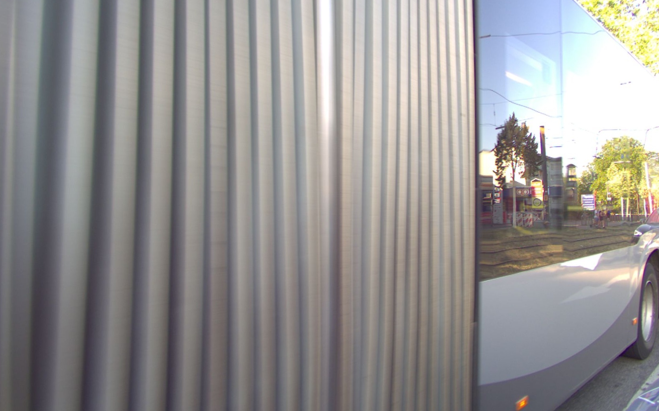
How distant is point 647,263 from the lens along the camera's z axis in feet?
12.5

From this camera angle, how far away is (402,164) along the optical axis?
1.53 meters

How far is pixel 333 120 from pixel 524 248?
5300 millimetres

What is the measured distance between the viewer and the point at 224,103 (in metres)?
1.02

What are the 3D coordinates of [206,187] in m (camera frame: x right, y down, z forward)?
(-0.32, -0.04, 1.01)

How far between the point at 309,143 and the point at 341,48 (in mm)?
310

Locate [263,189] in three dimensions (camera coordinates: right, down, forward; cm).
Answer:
(-19, -4, 111)

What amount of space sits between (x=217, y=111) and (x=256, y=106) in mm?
124

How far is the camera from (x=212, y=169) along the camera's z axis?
1062 millimetres

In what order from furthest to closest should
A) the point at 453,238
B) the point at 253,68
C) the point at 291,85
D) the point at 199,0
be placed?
1. the point at 453,238
2. the point at 291,85
3. the point at 253,68
4. the point at 199,0

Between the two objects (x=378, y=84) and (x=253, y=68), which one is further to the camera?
(x=378, y=84)

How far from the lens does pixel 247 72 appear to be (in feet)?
3.67

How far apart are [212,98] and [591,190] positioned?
4520mm

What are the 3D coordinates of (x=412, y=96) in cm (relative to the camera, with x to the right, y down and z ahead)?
(34, -43, 160)

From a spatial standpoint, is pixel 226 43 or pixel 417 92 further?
pixel 417 92

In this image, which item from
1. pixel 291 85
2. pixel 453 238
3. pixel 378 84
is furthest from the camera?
pixel 453 238

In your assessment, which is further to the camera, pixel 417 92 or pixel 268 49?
pixel 417 92

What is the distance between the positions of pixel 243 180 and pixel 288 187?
0.61ft

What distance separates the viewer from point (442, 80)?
63.1 inches

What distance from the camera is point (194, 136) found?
1.02 metres

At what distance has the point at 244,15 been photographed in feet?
3.34

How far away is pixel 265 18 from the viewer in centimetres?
105

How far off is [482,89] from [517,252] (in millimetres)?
4168
